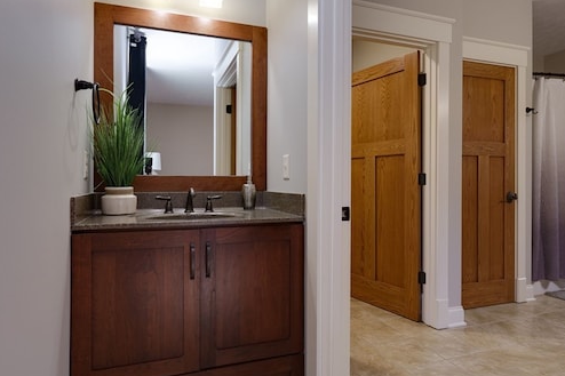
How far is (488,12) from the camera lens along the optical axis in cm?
303

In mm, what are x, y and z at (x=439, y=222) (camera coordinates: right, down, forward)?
(1123, 246, 2601)

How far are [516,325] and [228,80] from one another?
2.70 metres

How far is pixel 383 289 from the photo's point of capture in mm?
2970

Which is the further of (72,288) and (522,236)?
(522,236)

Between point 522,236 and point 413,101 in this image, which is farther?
point 522,236

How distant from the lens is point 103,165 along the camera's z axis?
5.62 ft

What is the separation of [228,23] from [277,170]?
94cm

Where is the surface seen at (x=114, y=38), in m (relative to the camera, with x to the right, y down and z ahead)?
(-0.92, -0.82, 1.93)

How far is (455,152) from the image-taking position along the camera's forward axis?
2.71m

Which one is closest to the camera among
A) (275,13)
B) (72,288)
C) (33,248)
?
(33,248)

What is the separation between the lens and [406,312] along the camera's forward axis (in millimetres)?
2772

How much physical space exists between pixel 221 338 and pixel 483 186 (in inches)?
102

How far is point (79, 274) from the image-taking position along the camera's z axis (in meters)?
1.30

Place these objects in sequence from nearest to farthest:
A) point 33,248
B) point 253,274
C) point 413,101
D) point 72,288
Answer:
point 33,248, point 72,288, point 253,274, point 413,101

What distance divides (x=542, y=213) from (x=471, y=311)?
1.27 metres

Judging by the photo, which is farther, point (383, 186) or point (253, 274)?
point (383, 186)

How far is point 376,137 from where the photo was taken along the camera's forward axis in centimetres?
305

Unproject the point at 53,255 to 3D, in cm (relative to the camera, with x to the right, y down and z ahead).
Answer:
(-71, 21, 108)

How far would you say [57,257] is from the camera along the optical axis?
3.70 feet

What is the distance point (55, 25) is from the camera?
113 centimetres

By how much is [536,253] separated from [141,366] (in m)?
3.52

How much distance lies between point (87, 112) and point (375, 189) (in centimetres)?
224
